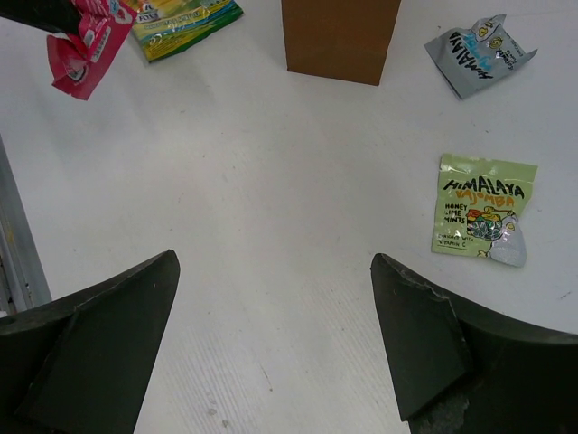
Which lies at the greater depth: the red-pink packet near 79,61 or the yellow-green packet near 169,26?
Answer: the yellow-green packet
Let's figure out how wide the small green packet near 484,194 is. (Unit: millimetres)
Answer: about 80 millimetres
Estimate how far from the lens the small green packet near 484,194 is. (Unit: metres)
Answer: about 0.353 metres
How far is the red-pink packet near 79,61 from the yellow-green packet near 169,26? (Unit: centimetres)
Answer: about 19.9 centimetres
